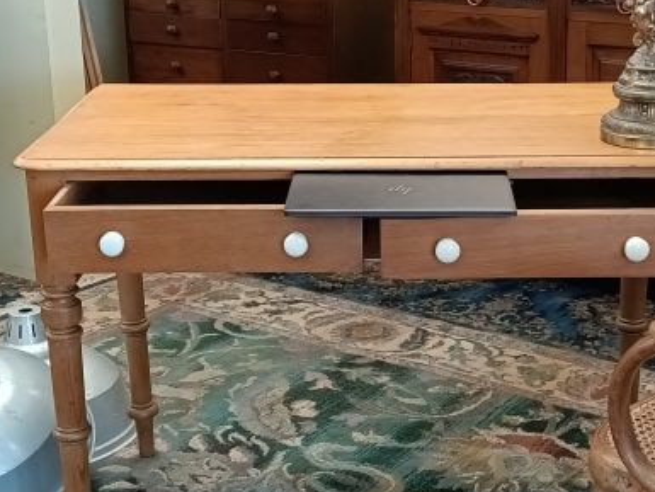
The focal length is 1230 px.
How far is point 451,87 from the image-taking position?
2.46m

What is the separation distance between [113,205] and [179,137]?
6.7 inches

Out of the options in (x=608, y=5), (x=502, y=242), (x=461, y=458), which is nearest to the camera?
(x=502, y=242)

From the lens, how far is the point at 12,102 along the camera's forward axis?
386 cm

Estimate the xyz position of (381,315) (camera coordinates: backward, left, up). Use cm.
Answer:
(-353, -16, -20)

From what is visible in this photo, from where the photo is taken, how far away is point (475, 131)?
6.87 ft

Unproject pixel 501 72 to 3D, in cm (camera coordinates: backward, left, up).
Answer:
(-365, -52, 52)

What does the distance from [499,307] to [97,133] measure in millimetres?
1753

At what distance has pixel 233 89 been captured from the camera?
8.10 ft

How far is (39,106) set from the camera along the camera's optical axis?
382cm

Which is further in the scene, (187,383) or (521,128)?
(187,383)

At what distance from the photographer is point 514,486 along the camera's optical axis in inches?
101

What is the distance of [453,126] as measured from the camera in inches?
84.3

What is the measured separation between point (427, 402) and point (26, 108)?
5.47 ft

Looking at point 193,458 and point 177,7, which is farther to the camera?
point 177,7

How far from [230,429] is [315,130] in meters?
0.98

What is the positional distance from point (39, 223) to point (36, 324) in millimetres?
912

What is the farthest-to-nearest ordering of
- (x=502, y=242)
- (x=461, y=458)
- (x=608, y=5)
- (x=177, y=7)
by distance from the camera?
(x=177, y=7), (x=608, y=5), (x=461, y=458), (x=502, y=242)

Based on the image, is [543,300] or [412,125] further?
[543,300]

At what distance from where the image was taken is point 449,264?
74.8 inches

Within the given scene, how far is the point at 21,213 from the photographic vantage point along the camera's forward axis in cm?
399

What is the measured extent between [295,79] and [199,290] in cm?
105

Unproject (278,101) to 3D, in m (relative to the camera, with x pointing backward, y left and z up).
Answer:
(-2.36, 0.09, 0.27)
